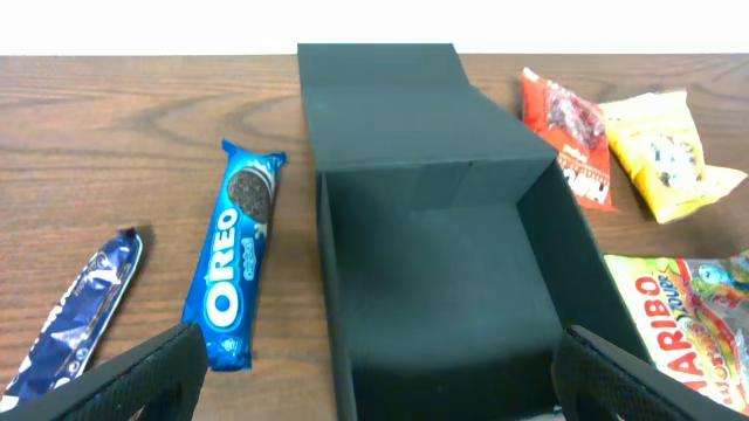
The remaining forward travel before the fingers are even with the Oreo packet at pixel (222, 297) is 13.8 cm.
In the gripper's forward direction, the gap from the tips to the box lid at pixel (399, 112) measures 29.9 cm.
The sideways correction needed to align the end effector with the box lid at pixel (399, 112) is 2.1 cm right.
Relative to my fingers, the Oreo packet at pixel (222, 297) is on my left.
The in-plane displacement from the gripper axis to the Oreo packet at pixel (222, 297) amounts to 10.6 cm left and 9.7 cm down.
